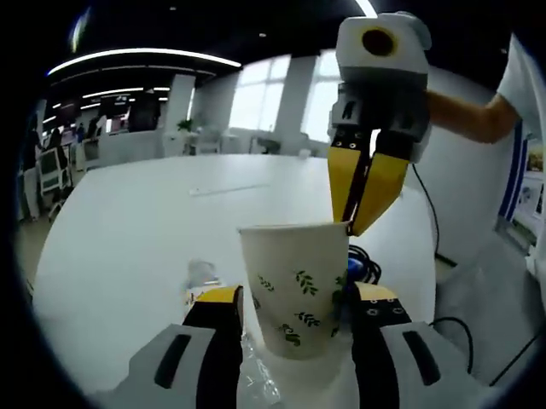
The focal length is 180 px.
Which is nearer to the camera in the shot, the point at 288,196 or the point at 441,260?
the point at 288,196

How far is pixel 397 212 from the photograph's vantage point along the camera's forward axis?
0.638m

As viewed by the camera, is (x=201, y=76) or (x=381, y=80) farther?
(x=201, y=76)

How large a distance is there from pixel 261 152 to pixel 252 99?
1367 millimetres

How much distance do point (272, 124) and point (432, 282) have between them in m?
3.406

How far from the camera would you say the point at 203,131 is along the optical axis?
8.737 feet

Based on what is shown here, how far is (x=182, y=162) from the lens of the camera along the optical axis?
0.726 meters

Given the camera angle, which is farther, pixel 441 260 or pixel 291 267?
pixel 441 260

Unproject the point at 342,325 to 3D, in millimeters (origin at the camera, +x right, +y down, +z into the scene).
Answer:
(61, 136, 178)

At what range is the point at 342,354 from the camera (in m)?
0.141

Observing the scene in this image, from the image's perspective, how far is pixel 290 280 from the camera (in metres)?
0.078

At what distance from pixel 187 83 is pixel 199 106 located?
909 mm

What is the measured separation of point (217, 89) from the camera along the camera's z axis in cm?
382.4

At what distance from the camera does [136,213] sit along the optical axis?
0.938 feet

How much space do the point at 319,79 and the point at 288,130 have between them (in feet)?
3.500

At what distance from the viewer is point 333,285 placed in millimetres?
84

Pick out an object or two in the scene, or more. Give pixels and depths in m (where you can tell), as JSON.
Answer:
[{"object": "white table", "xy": [128, 239]}, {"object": "paper cup", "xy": [297, 285], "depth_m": 0.078}]

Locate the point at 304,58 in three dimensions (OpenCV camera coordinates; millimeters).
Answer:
(251, -2708, 2373)
